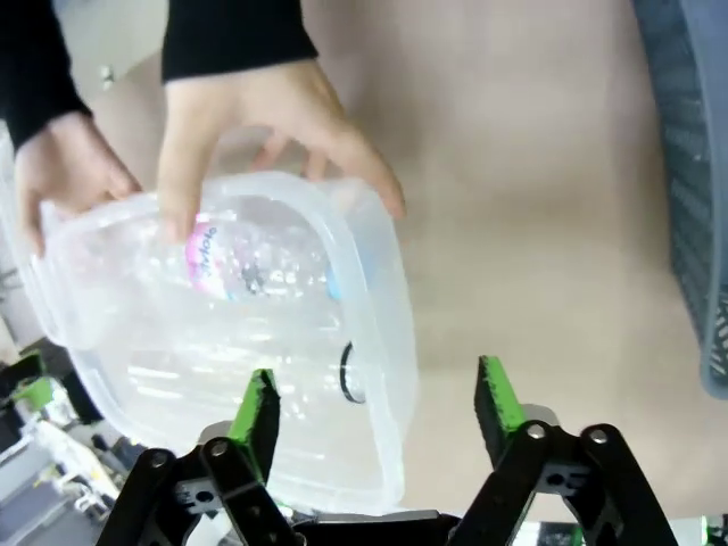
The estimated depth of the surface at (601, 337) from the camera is 28.7 cm.
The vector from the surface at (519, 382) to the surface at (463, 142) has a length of 20.4 cm.
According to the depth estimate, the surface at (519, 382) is 33.3 cm from the camera.
